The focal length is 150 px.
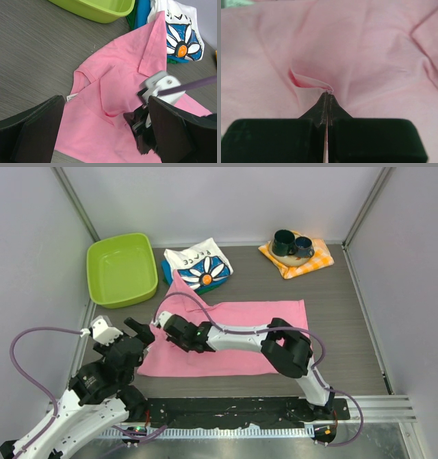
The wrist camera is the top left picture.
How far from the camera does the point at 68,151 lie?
299mm

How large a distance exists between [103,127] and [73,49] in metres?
0.20

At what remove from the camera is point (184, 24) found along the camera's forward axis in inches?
18.54

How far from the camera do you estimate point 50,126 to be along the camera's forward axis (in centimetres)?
11.5

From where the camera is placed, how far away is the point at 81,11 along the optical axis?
35.4cm

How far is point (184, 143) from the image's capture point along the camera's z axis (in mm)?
80

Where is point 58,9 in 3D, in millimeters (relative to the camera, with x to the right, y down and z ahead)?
(-127, -183, 370)

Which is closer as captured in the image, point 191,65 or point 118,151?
point 118,151

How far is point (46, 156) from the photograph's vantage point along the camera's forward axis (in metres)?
0.11

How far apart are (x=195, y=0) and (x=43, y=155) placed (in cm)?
70.9

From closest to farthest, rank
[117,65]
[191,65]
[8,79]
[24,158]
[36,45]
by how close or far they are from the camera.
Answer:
[24,158]
[8,79]
[36,45]
[117,65]
[191,65]

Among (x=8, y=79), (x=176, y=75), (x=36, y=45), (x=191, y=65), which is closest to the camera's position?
(x=8, y=79)

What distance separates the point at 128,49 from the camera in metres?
0.42

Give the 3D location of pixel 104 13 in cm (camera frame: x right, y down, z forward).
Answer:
(-1.0, -16.1, 34.5)

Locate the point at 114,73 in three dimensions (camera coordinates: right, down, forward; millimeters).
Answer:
(17, -22, 393)

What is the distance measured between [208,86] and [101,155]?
0.51 metres

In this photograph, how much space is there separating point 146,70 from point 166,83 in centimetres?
23.3

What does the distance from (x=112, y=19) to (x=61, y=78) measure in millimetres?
203

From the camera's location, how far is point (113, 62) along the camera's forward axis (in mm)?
405

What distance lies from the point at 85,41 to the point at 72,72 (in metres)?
0.09

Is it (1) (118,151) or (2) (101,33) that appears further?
(2) (101,33)

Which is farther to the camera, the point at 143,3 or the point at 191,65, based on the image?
the point at 191,65

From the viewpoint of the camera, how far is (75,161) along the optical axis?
0.30m
